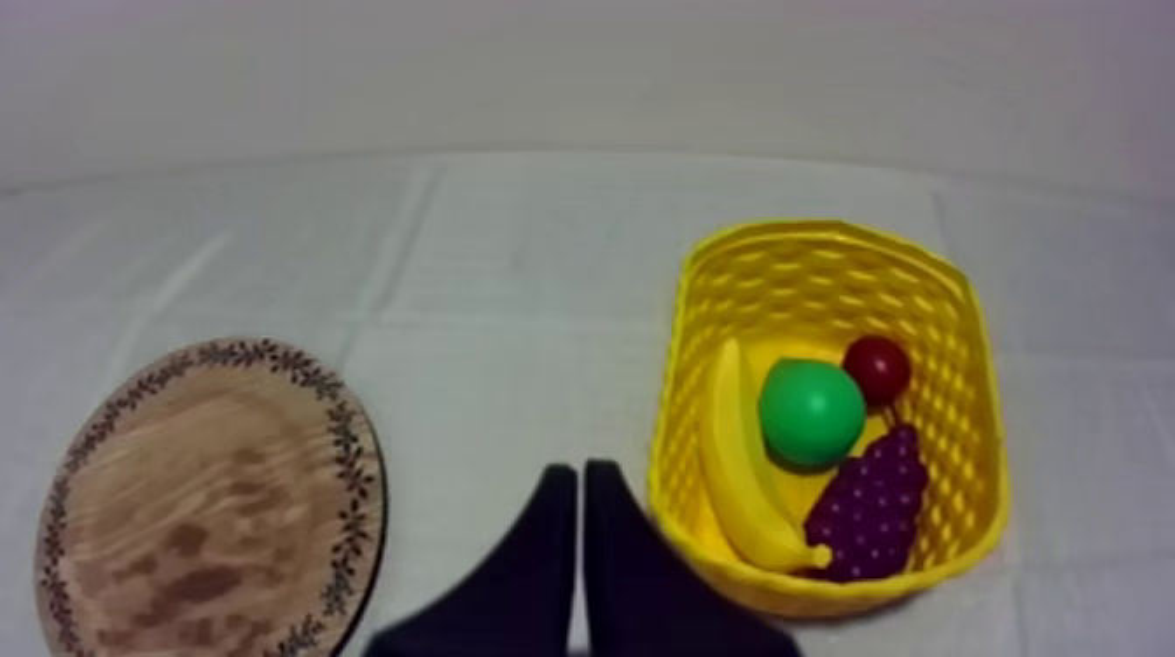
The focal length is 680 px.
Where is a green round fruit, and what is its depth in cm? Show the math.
Location: (810, 397)
Opposite edges: (812, 360), (812, 467)
Size in pixels = 467 - 360 = 107 px
True size: about 6.3 cm
Depth = focal length * true size / size in pixels = 680 * 6.3 / 107 = 40.0 cm
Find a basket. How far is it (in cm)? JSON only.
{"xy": [798, 285], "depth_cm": 42.3}
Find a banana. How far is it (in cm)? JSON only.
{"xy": [764, 535], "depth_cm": 33.6}
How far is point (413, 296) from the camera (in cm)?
50.0
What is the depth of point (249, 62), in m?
0.546
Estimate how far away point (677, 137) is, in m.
0.582
